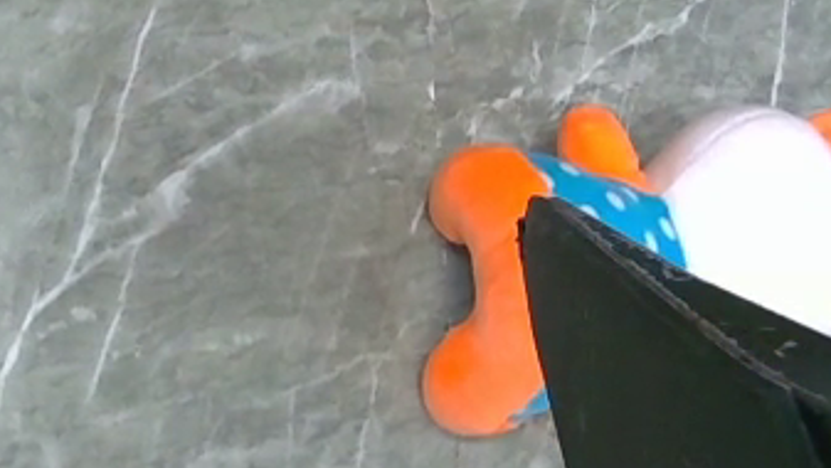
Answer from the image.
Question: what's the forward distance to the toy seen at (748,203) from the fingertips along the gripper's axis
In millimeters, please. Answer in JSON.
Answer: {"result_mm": 118}

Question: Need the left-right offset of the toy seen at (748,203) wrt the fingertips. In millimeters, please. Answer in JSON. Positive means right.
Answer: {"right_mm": 175}

